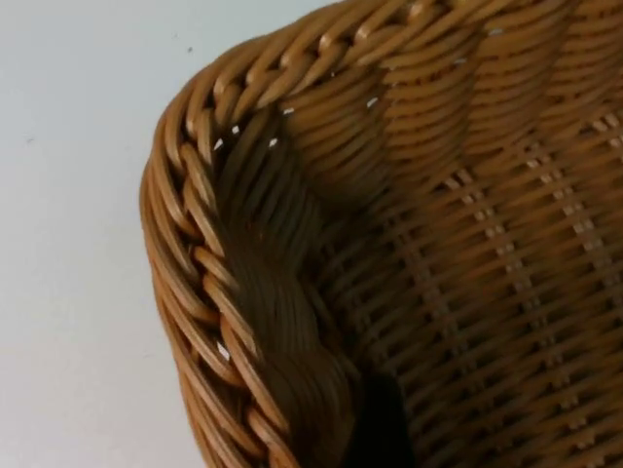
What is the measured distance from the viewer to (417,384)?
0.157m

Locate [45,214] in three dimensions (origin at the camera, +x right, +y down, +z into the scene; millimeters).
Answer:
(-82, -9, 182)

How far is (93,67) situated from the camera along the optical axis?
0.194m

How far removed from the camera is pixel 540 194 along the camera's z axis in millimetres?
167

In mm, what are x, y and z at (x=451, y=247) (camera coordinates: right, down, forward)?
(37, 1, 164)

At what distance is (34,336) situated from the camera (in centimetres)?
17.4

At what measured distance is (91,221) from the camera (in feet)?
0.597

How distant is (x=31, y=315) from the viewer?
0.576ft

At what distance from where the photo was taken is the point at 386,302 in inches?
6.30

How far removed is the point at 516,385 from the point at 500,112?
72 mm

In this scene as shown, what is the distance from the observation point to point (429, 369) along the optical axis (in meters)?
0.158

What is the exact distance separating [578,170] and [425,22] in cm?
7.0

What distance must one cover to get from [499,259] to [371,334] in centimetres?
4.1

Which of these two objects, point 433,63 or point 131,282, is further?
point 131,282

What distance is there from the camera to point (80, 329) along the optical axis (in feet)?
0.574

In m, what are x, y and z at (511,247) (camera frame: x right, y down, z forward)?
(0.054, 0.001, 0.165)

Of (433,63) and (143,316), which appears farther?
(143,316)

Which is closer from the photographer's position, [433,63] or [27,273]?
[433,63]

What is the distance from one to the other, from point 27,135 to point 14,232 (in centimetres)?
3.1

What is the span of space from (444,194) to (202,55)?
9.0 cm
